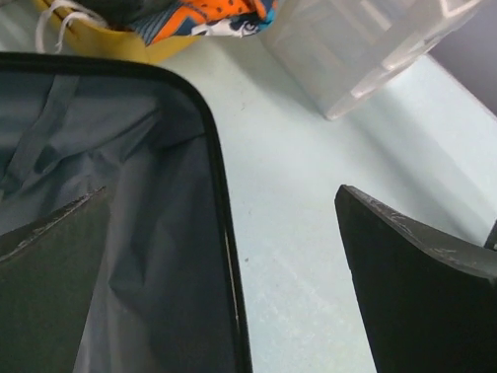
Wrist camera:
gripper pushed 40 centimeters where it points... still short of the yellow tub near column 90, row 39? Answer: no
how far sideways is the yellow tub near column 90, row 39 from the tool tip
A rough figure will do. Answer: 15 centimeters left
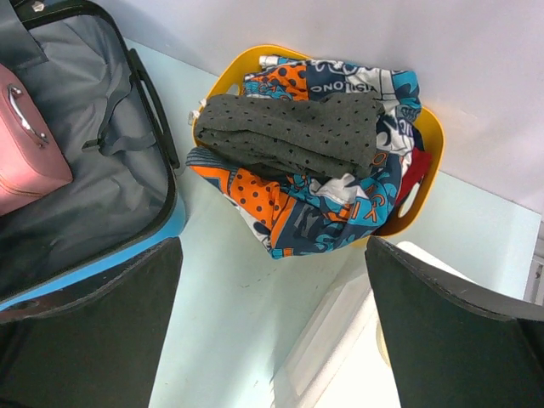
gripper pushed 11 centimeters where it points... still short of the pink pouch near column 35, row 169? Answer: yes
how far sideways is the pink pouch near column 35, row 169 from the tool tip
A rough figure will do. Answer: 31 centimeters left
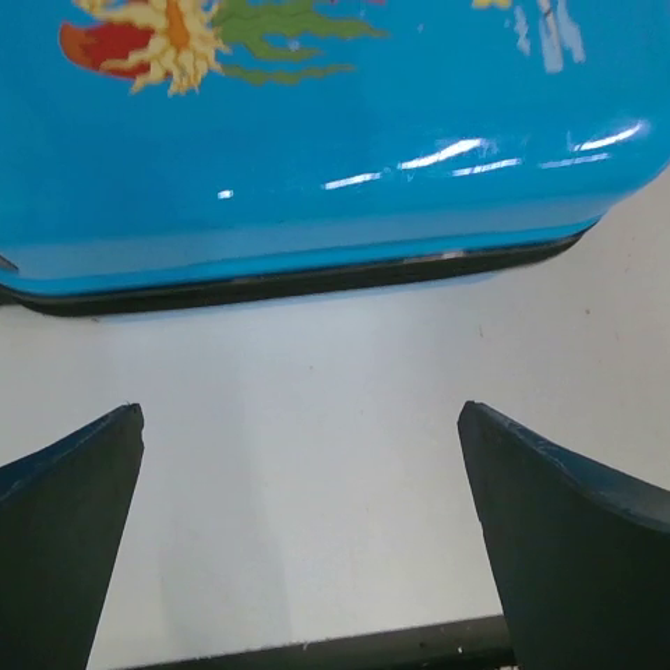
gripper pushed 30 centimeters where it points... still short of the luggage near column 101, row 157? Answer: no
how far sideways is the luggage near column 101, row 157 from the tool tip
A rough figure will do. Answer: 9 centimeters left
